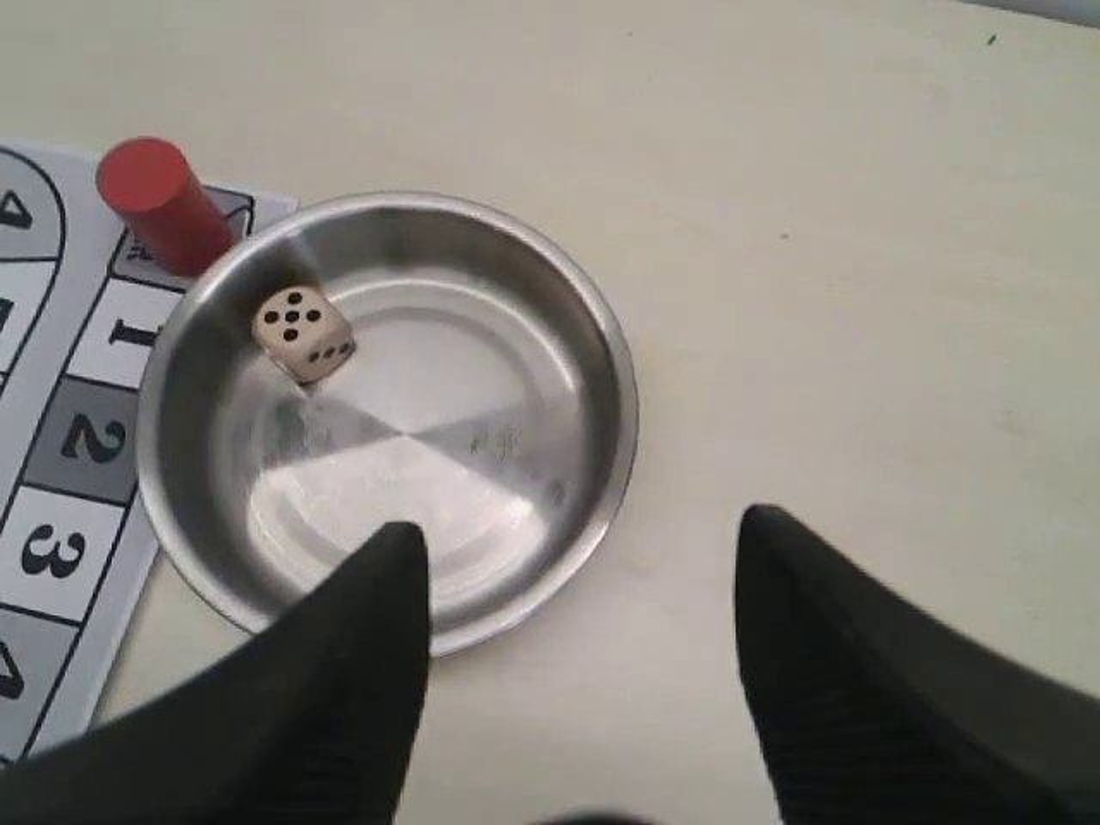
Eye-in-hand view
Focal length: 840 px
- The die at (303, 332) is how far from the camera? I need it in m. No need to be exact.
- roughly 0.33 m
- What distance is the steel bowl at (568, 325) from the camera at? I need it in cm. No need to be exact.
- roughly 35 cm
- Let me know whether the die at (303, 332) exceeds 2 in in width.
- no
